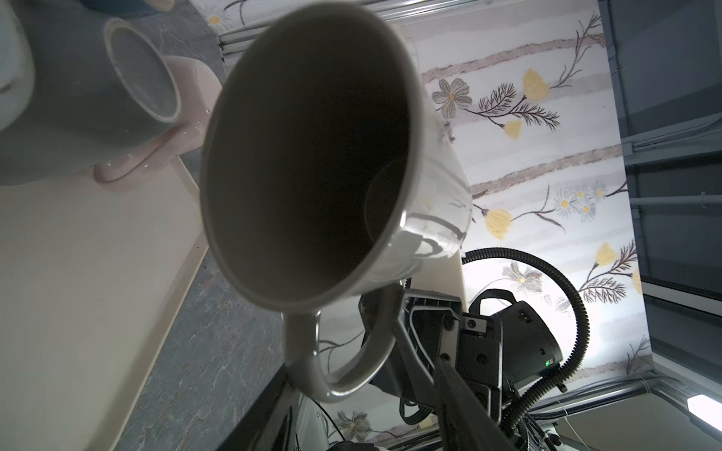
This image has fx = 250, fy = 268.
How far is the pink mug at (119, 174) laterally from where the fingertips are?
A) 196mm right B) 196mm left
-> B
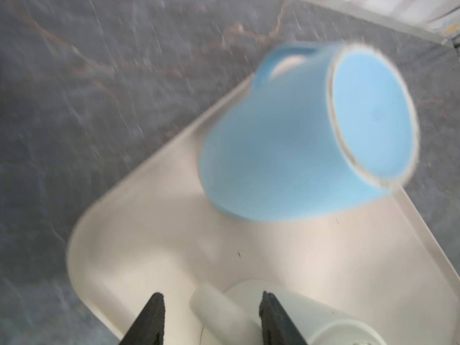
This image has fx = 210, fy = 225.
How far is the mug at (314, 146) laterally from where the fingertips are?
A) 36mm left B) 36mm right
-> B
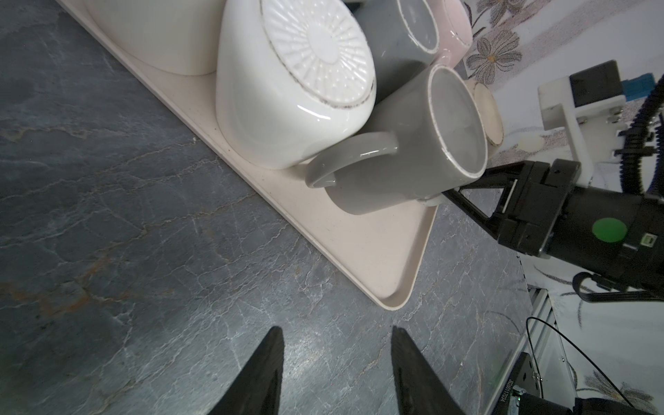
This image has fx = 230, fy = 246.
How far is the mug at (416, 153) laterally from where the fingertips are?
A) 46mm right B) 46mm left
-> A
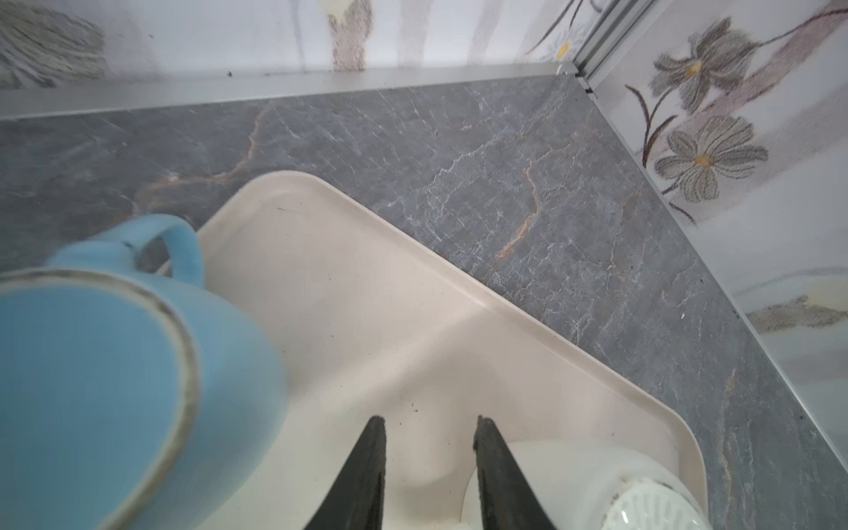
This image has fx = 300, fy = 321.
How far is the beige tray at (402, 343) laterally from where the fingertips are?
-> 18mm left.
